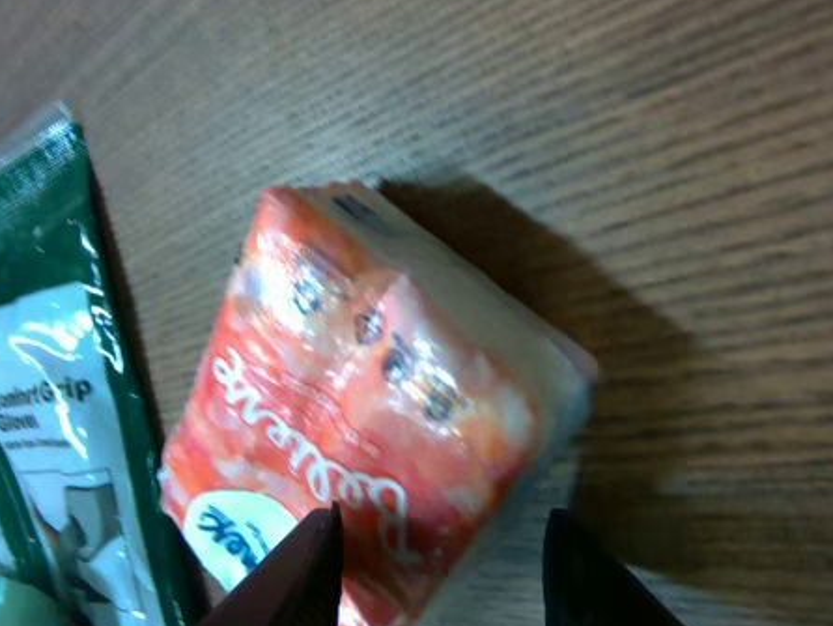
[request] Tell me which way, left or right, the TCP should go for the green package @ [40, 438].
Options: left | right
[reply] left
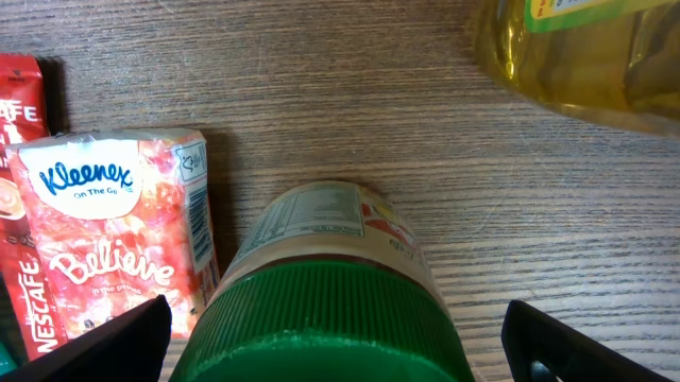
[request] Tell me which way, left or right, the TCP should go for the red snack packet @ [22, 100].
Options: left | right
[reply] left
